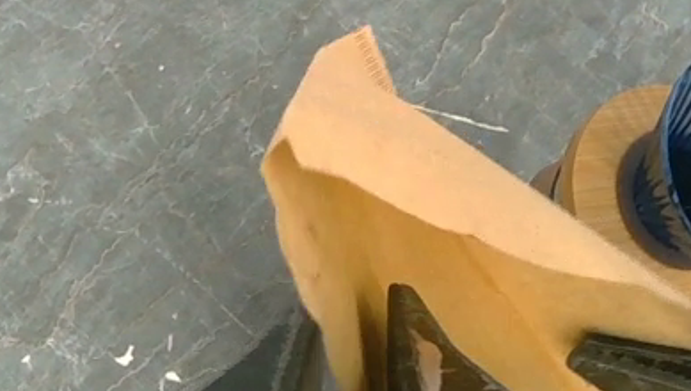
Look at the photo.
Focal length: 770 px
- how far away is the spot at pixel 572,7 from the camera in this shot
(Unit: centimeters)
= 50
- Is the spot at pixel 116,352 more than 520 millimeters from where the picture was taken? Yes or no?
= no
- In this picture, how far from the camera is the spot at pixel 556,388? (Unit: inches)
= 7
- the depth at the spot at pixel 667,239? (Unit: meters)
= 0.30
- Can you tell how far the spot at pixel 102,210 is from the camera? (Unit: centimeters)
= 40
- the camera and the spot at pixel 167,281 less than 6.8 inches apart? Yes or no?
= no
